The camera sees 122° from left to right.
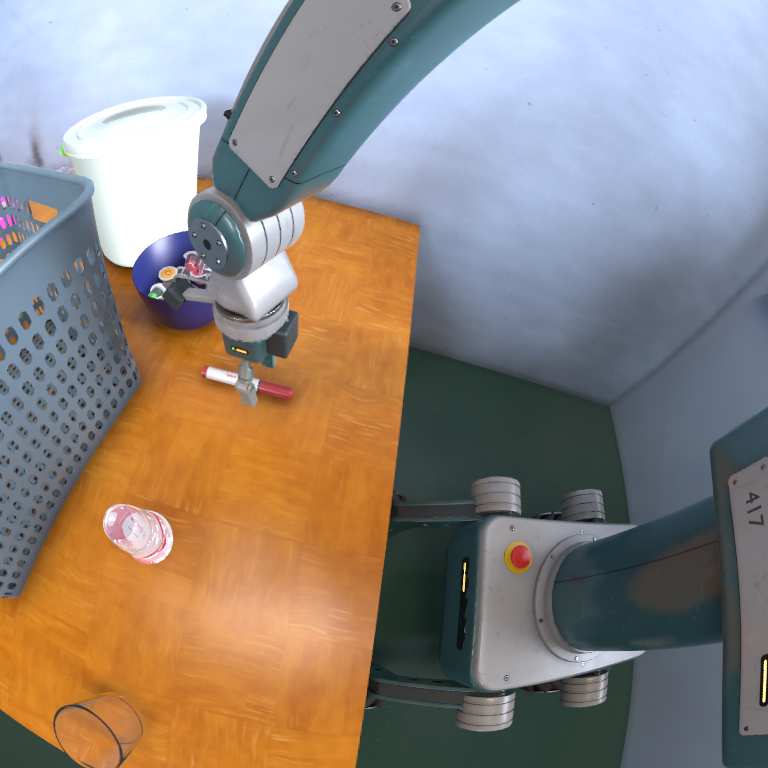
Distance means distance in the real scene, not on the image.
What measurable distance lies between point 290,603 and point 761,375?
4.235ft

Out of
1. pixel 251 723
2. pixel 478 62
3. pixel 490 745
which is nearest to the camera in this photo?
pixel 251 723

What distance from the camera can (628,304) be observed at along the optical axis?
910mm

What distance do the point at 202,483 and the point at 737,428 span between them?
0.56m

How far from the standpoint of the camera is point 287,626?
0.33 m

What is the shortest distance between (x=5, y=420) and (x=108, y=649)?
1.195 ft

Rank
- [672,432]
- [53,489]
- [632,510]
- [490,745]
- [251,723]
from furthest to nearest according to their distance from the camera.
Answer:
[632,510]
[672,432]
[490,745]
[53,489]
[251,723]

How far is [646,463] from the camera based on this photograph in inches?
41.96

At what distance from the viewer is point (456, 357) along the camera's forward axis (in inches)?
48.46

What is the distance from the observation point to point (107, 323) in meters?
0.31

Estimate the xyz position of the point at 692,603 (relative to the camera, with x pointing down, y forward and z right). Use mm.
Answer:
(203, 200, 285)

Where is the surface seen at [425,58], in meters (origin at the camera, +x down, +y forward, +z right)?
(-0.142, 0.111, 0.018)

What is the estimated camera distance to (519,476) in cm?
104.9

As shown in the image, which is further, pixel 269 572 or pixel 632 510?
pixel 632 510

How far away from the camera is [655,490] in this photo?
0.99 meters

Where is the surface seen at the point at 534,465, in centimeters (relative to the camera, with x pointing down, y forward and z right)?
(26.6, 108.6, 49.1)

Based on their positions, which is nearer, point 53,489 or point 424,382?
point 53,489

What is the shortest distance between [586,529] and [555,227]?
69.3cm

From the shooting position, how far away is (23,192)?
233mm

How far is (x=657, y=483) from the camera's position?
3.236 ft

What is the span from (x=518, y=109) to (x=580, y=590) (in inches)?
33.28

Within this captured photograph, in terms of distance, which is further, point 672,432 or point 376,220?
point 672,432

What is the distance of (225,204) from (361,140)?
9.2 centimetres
